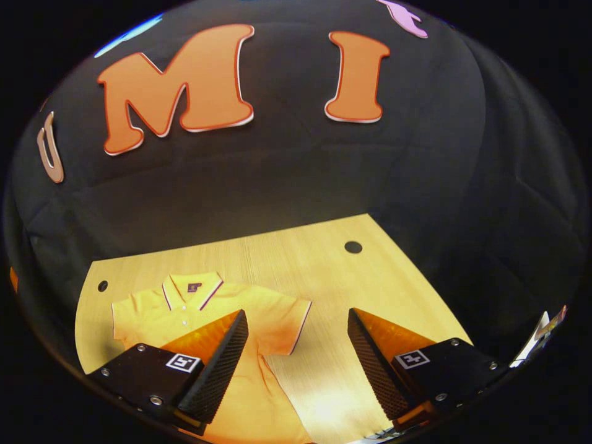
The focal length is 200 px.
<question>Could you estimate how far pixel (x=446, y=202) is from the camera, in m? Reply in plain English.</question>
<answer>Close to 0.597 m.</answer>
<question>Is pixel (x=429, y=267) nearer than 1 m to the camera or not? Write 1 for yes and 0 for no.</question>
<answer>1</answer>
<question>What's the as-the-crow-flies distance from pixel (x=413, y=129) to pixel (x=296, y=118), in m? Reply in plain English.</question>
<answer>About 0.374 m.</answer>
